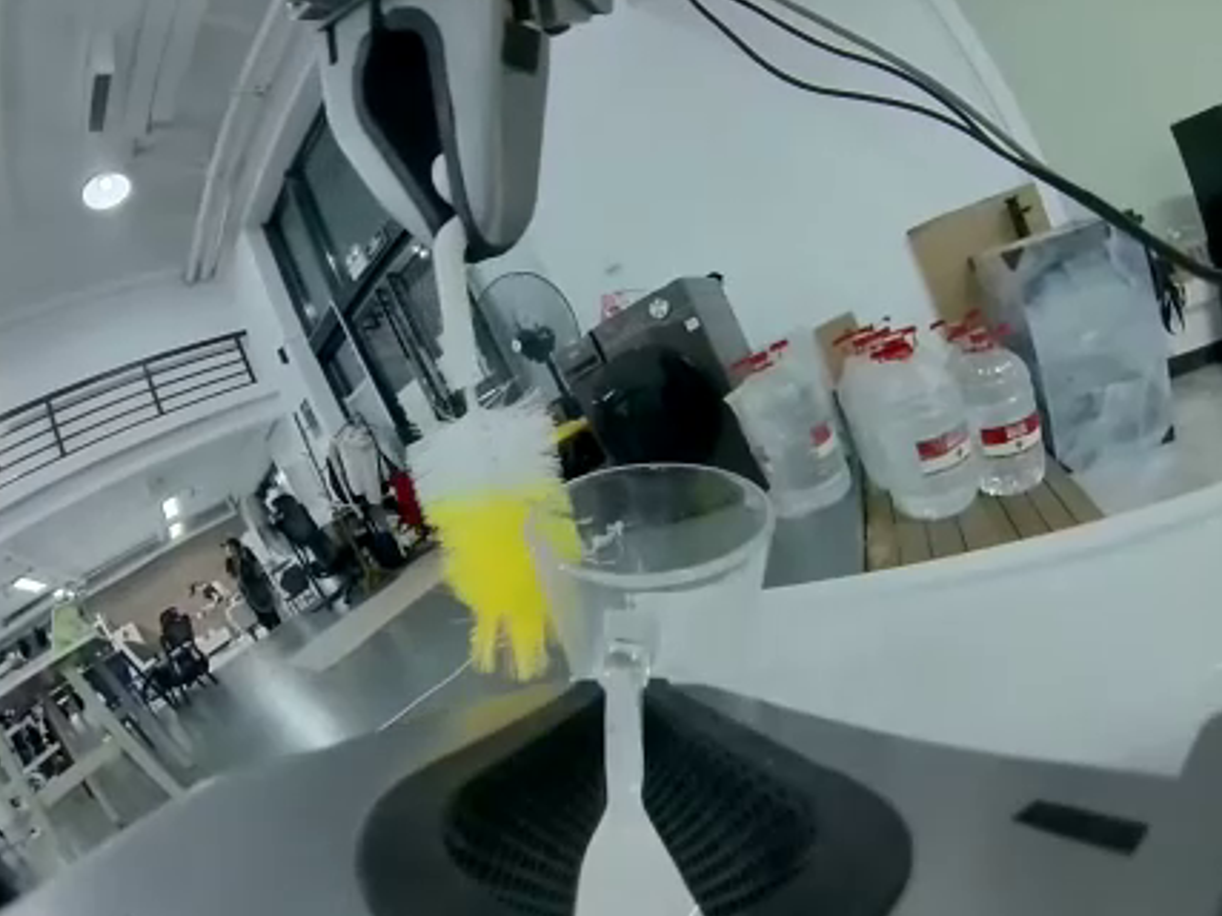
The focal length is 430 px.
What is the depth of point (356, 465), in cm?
378.9
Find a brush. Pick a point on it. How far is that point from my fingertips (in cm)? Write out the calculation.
Where the fingertips would meet: at (640, 673), depth ≈ 11.0 cm
Brush: at (485, 470), depth ≈ 15.0 cm
Ahead = object depth - fingertip depth = 15.0 - 11.0 = 4.0 cm
Right of the fingertips ≈ -5.3 cm
Down from the fingertips ≈ -5.5 cm
Distance = sqrt(ahead^2 + right^2 + down^2) = sqrt(4.0^2 + (-5.3)^2 + (-5.5)^2) = 8.6 cm
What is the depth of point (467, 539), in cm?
15.4
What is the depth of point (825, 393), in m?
1.309
